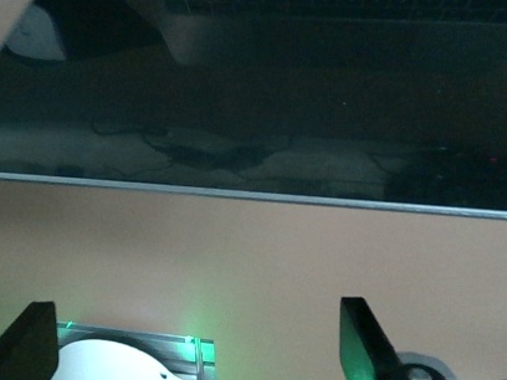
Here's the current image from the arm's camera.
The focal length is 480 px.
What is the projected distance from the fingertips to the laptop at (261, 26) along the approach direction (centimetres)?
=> 4.6 cm
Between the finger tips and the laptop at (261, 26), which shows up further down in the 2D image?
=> The finger tips
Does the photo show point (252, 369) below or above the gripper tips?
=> Below
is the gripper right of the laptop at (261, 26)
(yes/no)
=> No
